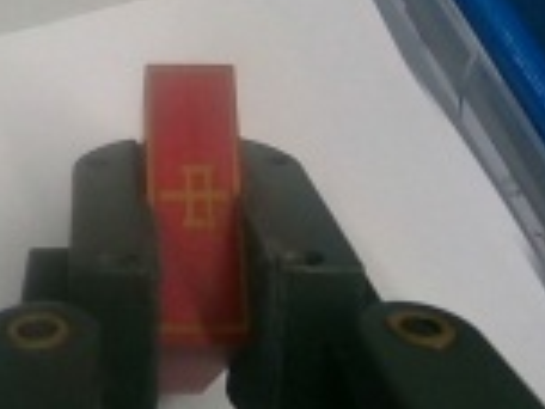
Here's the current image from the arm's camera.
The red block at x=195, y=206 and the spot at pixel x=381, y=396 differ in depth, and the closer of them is the spot at pixel x=381, y=396.
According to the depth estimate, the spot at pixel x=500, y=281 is 14 cm from the camera.
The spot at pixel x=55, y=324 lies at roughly 7 cm from the camera.
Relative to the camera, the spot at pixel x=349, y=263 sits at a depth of 8 cm.
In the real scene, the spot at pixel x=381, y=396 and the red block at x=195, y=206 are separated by 3 cm, point to point.
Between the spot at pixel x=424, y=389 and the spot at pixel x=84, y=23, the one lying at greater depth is the spot at pixel x=84, y=23.
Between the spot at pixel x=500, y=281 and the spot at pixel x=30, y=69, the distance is 9 cm.
